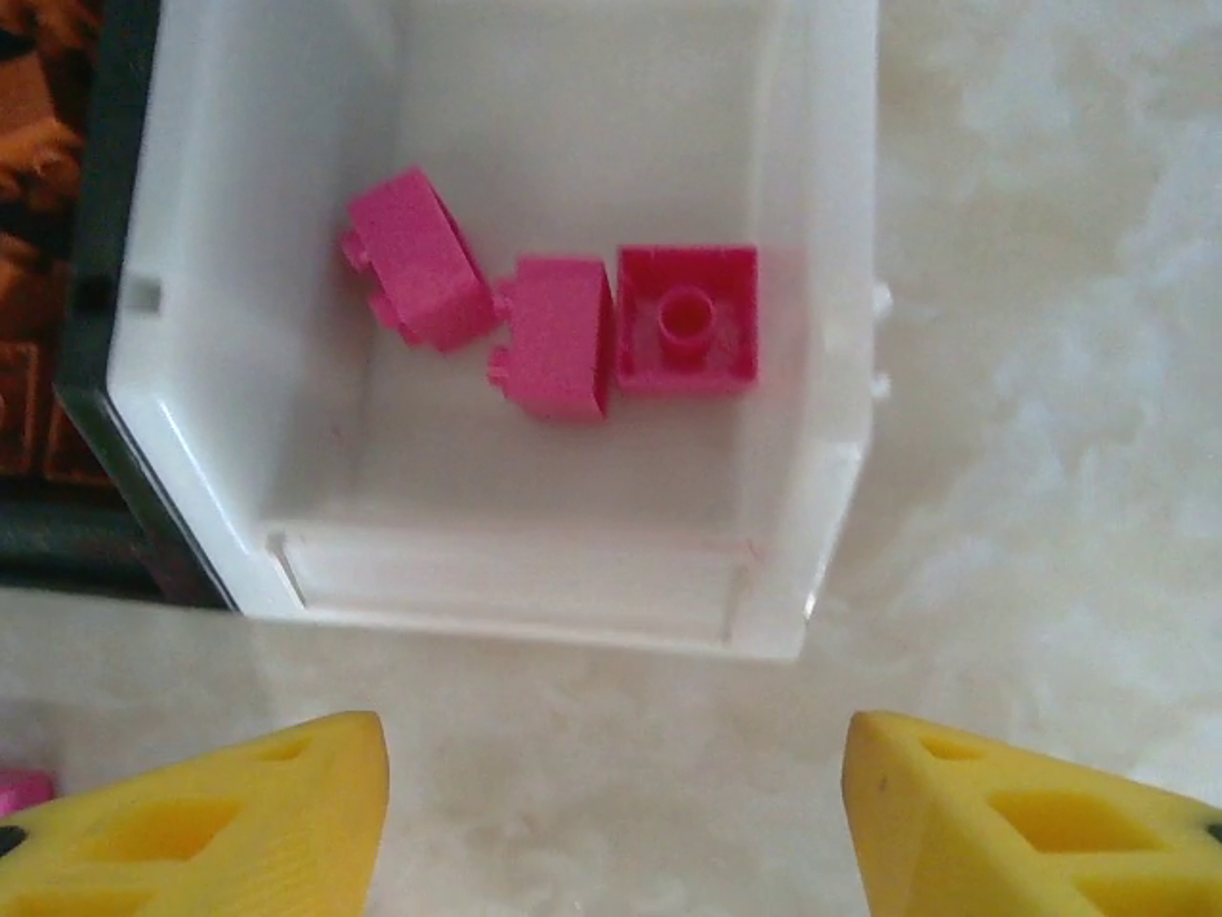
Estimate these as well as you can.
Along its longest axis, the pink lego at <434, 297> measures 41 mm.
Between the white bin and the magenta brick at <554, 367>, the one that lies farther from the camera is the white bin.
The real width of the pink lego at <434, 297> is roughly 21 mm.
